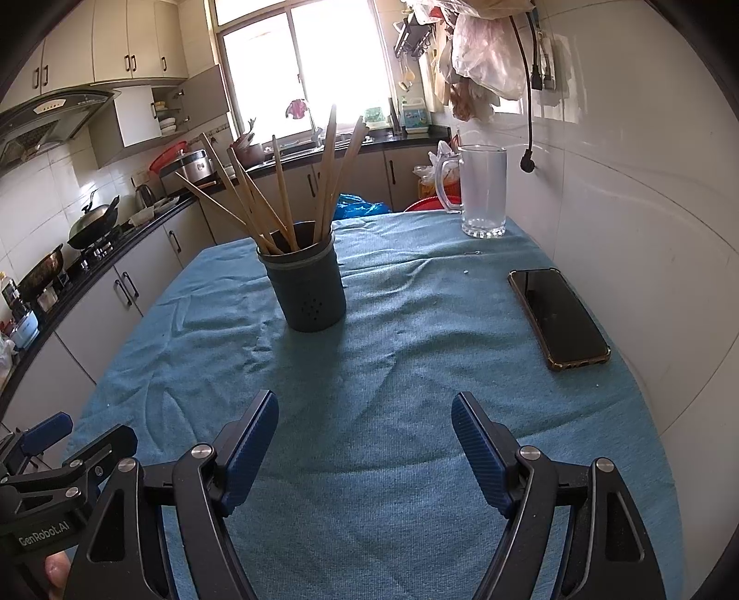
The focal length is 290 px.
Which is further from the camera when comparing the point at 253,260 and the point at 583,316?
the point at 253,260

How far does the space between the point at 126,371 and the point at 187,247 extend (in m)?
1.229

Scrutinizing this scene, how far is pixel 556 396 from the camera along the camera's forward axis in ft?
0.648

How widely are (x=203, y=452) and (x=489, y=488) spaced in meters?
0.086

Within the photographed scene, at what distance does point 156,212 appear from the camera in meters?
1.130

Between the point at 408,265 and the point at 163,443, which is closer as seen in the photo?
the point at 163,443

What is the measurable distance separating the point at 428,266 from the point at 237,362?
0.274m

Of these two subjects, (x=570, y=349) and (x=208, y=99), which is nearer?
(x=570, y=349)

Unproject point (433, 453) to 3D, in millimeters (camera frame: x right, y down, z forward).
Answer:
(52, 99, 189)

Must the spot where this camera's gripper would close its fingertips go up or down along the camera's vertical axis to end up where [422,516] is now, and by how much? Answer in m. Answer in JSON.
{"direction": "down", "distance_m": 0.095}

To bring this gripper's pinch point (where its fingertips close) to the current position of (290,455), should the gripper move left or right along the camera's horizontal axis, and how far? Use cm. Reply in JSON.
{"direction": "left", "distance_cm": 6.0}

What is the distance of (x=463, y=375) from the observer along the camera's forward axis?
0.239m

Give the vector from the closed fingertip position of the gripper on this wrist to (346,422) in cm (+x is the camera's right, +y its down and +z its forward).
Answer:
(-1.6, 4.8, 9.3)

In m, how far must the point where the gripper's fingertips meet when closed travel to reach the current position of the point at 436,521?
0.110

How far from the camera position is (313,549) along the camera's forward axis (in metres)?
0.142

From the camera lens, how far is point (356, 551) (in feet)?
0.457

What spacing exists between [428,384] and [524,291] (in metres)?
0.172

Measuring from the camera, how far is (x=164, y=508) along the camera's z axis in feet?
0.527

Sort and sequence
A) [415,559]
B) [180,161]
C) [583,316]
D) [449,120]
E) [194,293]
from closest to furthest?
1. [415,559]
2. [583,316]
3. [194,293]
4. [449,120]
5. [180,161]

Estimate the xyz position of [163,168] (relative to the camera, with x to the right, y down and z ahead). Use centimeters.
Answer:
(-118.8, -89.2, 118.7)

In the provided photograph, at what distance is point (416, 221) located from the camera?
1.688 feet

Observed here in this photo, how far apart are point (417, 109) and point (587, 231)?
1487mm

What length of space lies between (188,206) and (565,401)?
1731mm

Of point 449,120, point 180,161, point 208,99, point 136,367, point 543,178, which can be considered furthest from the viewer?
point 208,99

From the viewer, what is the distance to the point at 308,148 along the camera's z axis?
1.643 m

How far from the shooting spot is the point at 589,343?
0.220 metres

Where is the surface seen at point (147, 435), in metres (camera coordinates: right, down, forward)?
(-0.237, 0.128, 0.223)
